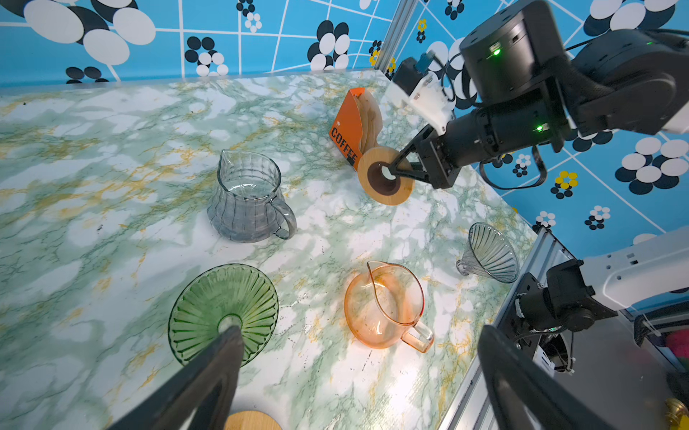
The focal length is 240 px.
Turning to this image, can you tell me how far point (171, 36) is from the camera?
0.457 meters

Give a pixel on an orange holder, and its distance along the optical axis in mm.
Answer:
(350,126), 500 mm

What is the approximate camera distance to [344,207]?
46.8 cm

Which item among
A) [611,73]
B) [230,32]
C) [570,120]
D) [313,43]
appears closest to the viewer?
[611,73]

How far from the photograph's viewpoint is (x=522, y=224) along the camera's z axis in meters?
0.669

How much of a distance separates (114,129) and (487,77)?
52.7 cm

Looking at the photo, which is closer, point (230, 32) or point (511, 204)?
point (230, 32)

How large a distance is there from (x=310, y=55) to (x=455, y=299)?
2.240 ft

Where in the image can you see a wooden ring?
(380, 194)

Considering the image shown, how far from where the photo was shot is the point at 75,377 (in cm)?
23.4

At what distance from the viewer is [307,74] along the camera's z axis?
0.667 m

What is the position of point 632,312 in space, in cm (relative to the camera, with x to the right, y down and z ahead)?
(70.3, 27.7, 62.1)

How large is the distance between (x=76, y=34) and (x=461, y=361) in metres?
0.784

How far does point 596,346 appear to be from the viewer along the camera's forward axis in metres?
0.514

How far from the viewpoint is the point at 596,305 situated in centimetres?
36.5

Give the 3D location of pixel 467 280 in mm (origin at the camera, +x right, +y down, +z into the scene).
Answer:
(218, 154, 486)

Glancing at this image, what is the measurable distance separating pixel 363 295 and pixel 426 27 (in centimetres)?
77.0

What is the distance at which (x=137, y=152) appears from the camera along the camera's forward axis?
373mm

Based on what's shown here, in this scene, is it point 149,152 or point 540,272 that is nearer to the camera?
point 149,152
